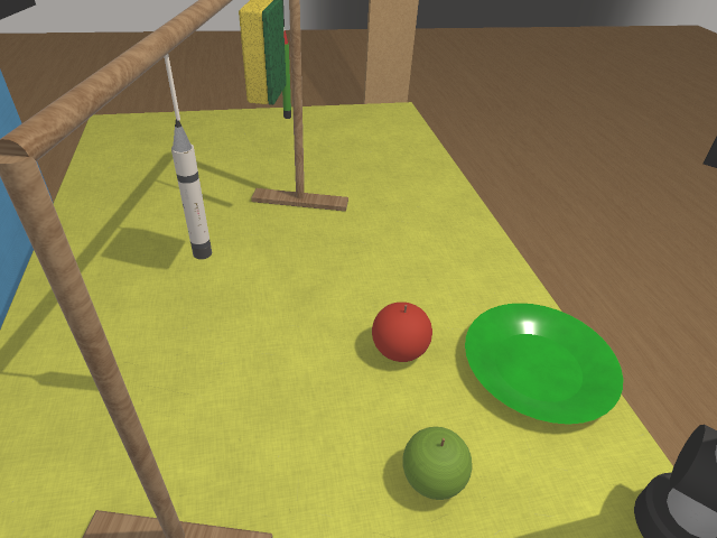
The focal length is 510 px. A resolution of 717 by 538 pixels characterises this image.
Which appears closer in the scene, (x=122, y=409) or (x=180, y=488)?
(x=122, y=409)

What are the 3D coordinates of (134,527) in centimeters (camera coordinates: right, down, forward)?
(-19.5, 22.5, 44.7)

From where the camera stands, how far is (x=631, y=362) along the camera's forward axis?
5.609 ft

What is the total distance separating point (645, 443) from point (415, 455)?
268 millimetres

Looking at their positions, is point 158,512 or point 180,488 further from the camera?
point 180,488

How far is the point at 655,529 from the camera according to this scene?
0.453 metres

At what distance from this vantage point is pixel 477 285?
2.398ft

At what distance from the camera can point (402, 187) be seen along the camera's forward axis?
0.924 m

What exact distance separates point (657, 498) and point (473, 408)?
18.6 cm

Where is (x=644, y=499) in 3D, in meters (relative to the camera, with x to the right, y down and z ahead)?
(0.263, 0.212, 0.472)

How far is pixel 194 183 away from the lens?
15.10 inches

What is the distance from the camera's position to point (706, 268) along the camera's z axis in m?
2.119

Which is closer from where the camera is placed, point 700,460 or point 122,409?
point 122,409

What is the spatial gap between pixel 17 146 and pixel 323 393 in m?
0.429

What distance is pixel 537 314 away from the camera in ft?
2.193

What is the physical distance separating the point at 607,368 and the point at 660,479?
148 millimetres

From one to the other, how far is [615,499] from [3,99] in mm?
1214

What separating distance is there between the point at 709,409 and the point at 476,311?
1.336 metres

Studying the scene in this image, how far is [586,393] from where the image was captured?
585 mm

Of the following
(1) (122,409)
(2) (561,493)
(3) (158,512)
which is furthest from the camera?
(2) (561,493)

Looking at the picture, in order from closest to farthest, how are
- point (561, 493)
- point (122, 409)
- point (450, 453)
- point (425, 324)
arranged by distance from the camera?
point (122, 409), point (450, 453), point (561, 493), point (425, 324)

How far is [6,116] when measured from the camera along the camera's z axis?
1012 millimetres

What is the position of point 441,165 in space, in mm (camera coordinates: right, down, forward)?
(162, -201, 994)
